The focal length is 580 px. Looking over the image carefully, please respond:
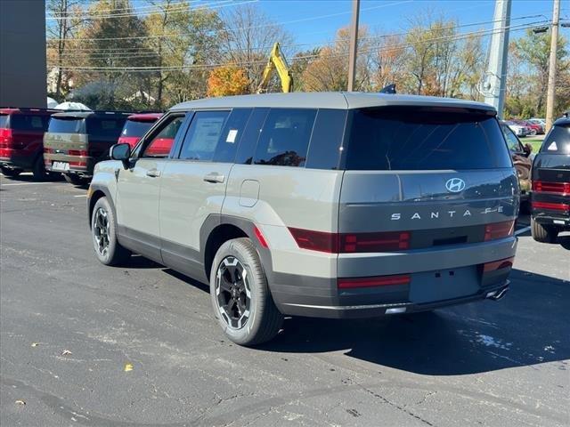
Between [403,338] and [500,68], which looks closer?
[403,338]

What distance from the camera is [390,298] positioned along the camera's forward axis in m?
3.90

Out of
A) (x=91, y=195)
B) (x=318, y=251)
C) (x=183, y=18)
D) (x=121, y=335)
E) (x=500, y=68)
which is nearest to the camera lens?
(x=318, y=251)

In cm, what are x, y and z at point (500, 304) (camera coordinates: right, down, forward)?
(219, 93, 592)

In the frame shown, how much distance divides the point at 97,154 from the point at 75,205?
2329 millimetres

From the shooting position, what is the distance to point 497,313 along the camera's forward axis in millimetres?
5621

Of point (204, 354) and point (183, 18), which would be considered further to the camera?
point (183, 18)

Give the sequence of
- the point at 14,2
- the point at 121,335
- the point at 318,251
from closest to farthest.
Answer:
1. the point at 318,251
2. the point at 121,335
3. the point at 14,2

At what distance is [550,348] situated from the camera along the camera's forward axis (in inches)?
187

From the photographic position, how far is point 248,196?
440 centimetres

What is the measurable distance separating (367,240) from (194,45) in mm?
57104

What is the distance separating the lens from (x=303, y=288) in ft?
13.0

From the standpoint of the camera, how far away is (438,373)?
4.16 m

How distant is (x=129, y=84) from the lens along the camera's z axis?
54469mm

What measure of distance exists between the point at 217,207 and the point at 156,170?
1287mm

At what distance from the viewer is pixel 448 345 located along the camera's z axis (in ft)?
15.5

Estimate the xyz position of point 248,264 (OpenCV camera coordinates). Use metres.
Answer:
(-0.28, 0.38, 4.36)

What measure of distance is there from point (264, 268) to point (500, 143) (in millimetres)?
2135

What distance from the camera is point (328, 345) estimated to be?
15.4 feet

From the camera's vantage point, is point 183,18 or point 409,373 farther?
point 183,18

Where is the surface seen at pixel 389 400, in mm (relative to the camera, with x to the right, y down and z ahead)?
(666, 1194, 3715)

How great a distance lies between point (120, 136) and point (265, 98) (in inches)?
375

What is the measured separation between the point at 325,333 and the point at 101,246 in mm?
3389
